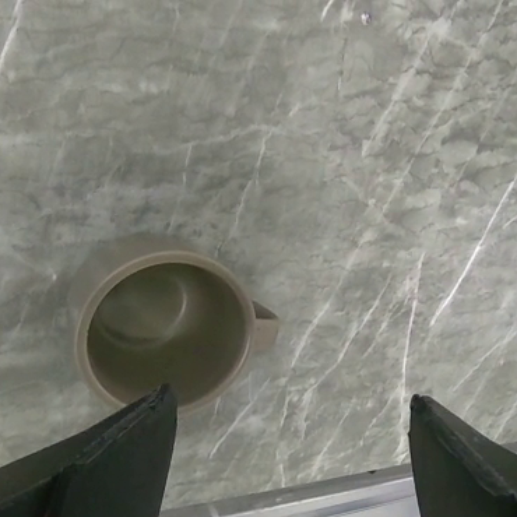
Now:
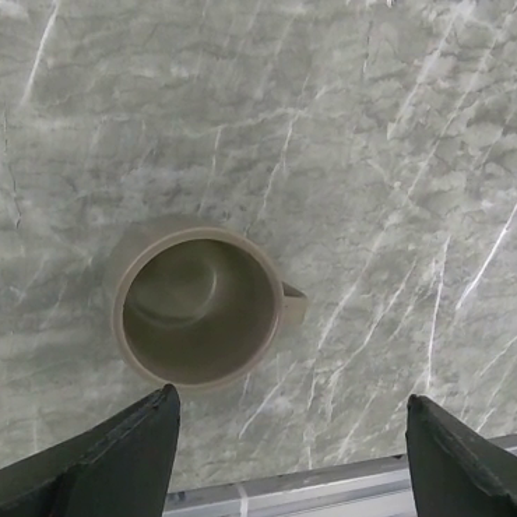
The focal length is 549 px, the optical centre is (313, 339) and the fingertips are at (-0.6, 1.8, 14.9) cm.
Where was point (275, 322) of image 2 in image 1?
[247, 342]
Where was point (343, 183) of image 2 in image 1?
[316, 201]
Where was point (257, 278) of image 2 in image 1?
[228, 299]
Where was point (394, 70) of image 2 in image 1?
[369, 88]
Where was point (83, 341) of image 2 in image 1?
[46, 363]
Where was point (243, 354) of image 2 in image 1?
[214, 374]
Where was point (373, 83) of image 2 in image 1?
[348, 100]
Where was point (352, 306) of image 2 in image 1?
[326, 324]
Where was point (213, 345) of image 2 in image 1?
[182, 367]
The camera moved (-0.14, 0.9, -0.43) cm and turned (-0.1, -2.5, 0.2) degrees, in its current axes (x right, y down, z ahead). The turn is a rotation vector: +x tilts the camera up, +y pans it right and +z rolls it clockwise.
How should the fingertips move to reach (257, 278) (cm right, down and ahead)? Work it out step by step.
In image 1: (228, 299)
Lens distortion: small
With the camera's turn undone = (228, 299) rotated by (0.1, 2.5, -0.2) degrees = (252, 299)
Disparity in y = 299 - 278 = 21 px
Pixels from centre = 299 - 339 = -40 px
Depth = (focal length * move down - pixels from centre * move ahead) / disparity = (549 * 0.9 - (-40) * (-0.43)) / 21 = (494.1 - 17.2) / 21 = 476.9 / 21 = 22.7 cm
Right of the camera = (x - centre x) * depth / focal length = (257 - 313) * 22.7 / 549 = -2.3 cm
Down from the camera = (y - centre y) * depth / focal length = (278 - 339) * 22.7 / 549 = -2.5 cm
Offset = (right, down, depth) - fingertips = (-2.3, -2.5, 22.7) - (-0.6, 1.8, 14.9) = (-1.7, -4.3, 7.8) cm
If I closed now, would that point be between the fingertips? no
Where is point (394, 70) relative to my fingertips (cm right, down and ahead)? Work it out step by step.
In image 1: (369, 88)
Lens distortion: small
With the camera's turn undone = (369, 88) rotated by (0.1, 2.5, -0.2) degrees = (392, 85)
Disparity in y = 85 - 70 = 15 px
Pixels from centre = 85 - 339 = -254 px
Depth = (focal length * move down - pixels from centre * move ahead) / disparity = (549 * 0.9 - (-254) * (-0.43)) / 15 = (494.1 - 109.22) / 15 = 384.88 / 15 = 25.7 cm
Right of the camera = (x - centre x) * depth / focal length = (394 - 313) * 25.7 / 549 = 3.8 cm
Down from the camera = (y - centre y) * depth / focal length = (70 - 339) * 25.7 / 549 = -12.6 cm
Offset = (right, down, depth) - fingertips = (3.8, -12.6, 25.7) - (-0.6, 1.8, 14.9) = (4.4, -14.4, 10.8) cm
If I closed now, would that point be between the fingertips? no
